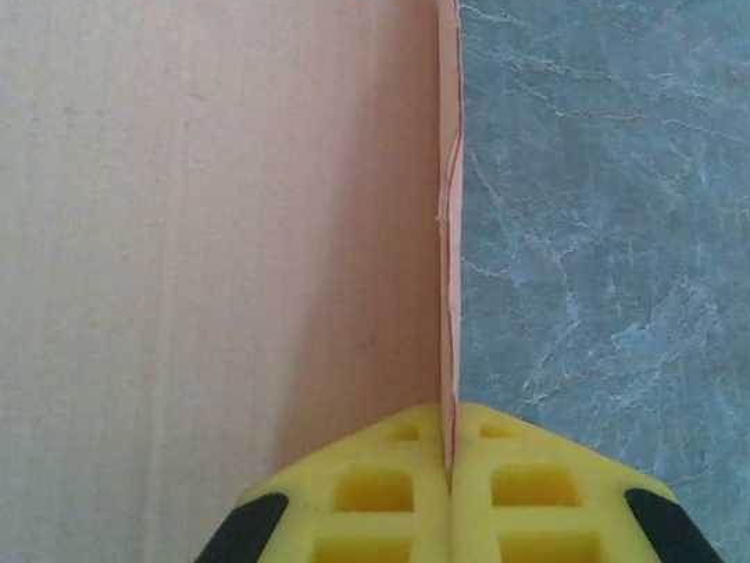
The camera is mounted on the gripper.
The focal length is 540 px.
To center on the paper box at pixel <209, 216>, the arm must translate left.
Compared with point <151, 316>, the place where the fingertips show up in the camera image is lower.
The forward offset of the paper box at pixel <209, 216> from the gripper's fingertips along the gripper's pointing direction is 3.0 centimetres.
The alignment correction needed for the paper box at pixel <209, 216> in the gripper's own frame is 4.9 centimetres left and 2.7 centimetres up.
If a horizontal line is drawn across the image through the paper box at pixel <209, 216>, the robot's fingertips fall below it.
